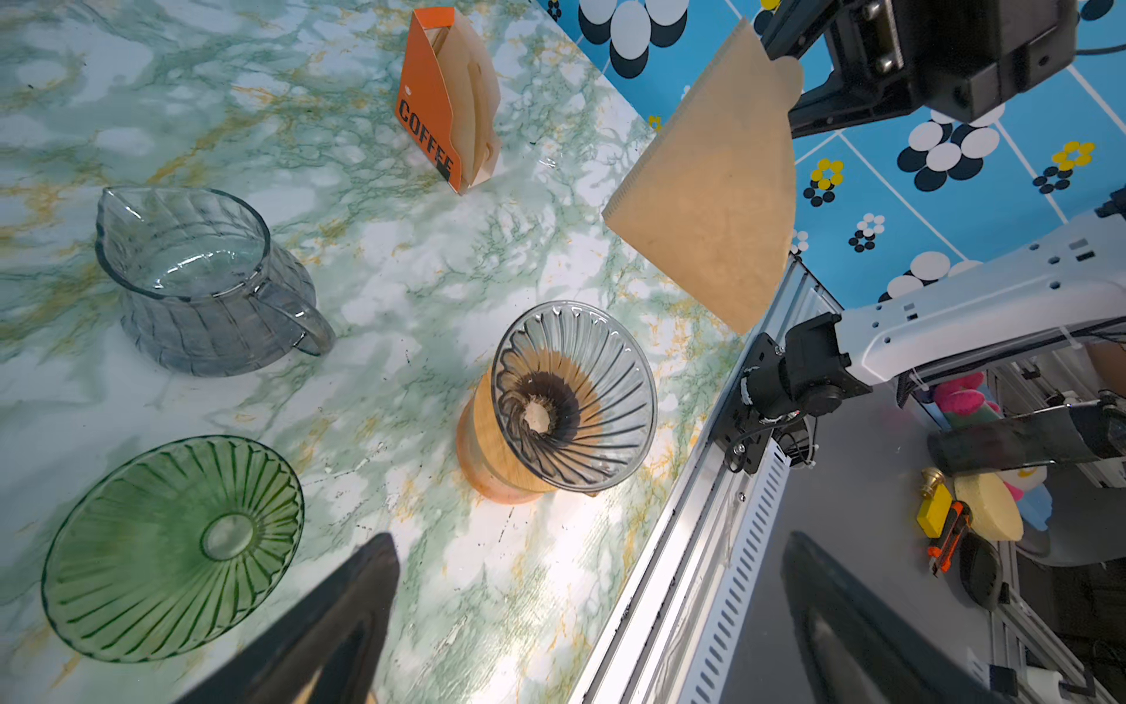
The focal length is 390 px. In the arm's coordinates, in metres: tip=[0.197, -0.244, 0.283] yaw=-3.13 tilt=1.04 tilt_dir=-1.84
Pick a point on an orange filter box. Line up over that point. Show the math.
Orange filter box: at (447, 97)
Going straight down, the gripper lands at: (434, 559)
Error right in the picture ~ -0.064 m, after correcting for the viewing angle (in raw pixels, the point is right of the landing spot)
Error up in the picture ~ 0.370 m
Picture right, in the arm's axes = (cos(yaw), sin(yaw)) = (cos(-3.13), sin(-3.13)) = (-1.000, -0.012)
Picture up, in the arm's axes = (-sin(yaw), cos(yaw)) = (0.012, -1.000)
Move = error right * picture right + error up * picture up = -0.064 * (-1.000, -0.012) + 0.370 * (0.012, -1.000) = (0.068, -0.369) m
Goal = tip + move = (0.197, -0.244) + (0.068, -0.369) = (0.265, -0.613) m
Length of the move = sqrt(0.068**2 + (-0.369)**2) = 0.375 m
Lined up before moving (within 0.02 m)? 0.375 >= 0.02, so no
